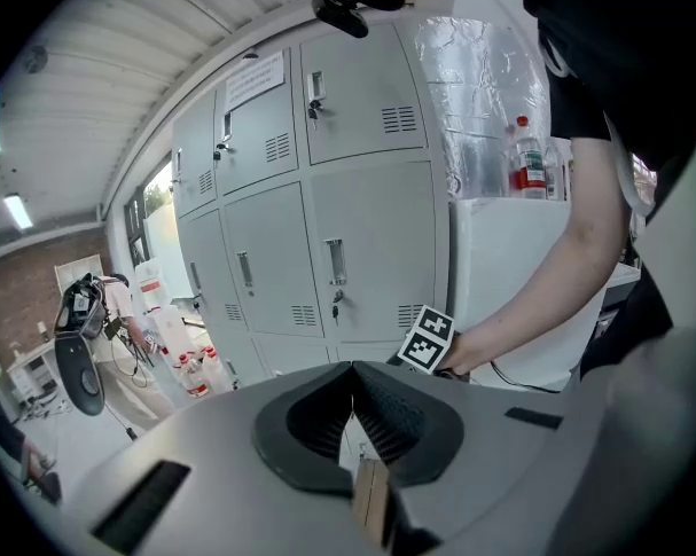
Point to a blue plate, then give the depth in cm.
Blue plate not visible
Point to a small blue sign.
No small blue sign visible
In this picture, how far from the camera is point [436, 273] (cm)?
35.1 cm
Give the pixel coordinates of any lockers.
[372, 255]
